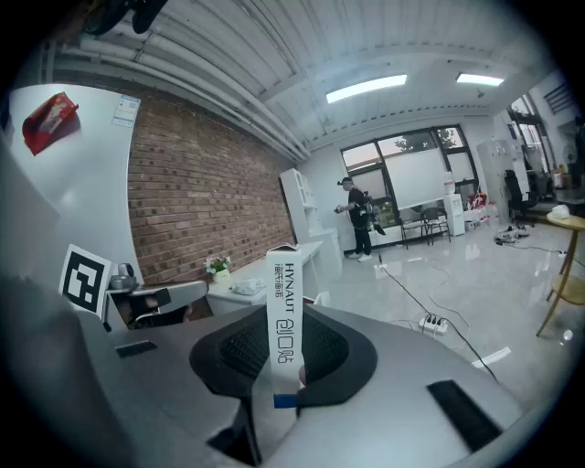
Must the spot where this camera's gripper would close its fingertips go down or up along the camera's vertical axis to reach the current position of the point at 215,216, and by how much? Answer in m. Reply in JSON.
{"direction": "up", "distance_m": 0.213}

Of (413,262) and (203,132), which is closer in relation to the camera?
(203,132)

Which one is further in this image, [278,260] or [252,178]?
[252,178]

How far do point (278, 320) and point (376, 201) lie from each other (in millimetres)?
3562

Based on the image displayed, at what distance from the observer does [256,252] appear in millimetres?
1452

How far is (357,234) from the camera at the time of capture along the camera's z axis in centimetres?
240.9

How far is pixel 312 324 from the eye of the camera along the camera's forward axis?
80mm

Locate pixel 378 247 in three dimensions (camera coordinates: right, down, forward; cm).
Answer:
(195.8, 26.9, 275.4)

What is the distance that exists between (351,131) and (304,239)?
8.817 feet

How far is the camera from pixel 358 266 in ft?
7.311

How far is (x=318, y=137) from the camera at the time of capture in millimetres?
2821

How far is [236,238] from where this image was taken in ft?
4.086

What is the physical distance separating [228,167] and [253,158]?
552 millimetres

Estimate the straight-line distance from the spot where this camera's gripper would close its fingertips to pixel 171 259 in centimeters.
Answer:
97.4

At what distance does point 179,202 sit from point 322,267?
149.8 centimetres

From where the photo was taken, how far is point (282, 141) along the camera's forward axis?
210.1 centimetres

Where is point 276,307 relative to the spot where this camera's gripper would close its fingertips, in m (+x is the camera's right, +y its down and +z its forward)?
(-0.002, -0.004, -0.019)

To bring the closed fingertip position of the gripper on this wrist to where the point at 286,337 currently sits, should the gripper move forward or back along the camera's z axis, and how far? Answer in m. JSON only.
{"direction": "back", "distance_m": 0.020}

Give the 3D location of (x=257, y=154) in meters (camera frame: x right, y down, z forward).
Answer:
(-0.474, -1.168, 1.800)

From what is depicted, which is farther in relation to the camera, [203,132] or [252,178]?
[252,178]

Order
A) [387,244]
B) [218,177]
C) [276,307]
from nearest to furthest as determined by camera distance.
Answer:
[276,307], [218,177], [387,244]

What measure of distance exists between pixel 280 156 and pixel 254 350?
9.445ft

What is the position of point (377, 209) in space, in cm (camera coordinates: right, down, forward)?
(205.8, -59.5, 291.0)

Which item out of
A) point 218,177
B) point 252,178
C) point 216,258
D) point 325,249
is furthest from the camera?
point 325,249

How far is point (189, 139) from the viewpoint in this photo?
0.900m

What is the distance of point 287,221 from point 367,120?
293.4cm

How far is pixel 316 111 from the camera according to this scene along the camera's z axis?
1922 millimetres
